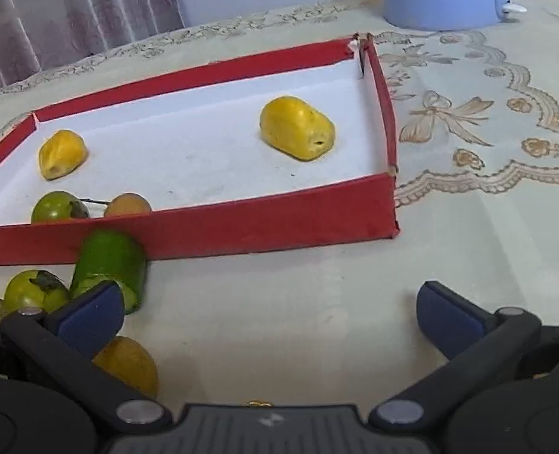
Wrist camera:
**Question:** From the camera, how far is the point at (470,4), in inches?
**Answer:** 15.3in.

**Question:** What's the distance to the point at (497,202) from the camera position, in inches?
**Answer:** 7.8in.

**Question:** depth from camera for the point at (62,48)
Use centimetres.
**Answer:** 103.9cm.

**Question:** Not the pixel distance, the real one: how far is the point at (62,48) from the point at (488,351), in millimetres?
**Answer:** 1256mm.

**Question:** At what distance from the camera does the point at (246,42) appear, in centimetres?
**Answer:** 50.5cm.

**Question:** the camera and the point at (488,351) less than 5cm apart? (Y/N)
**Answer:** N.

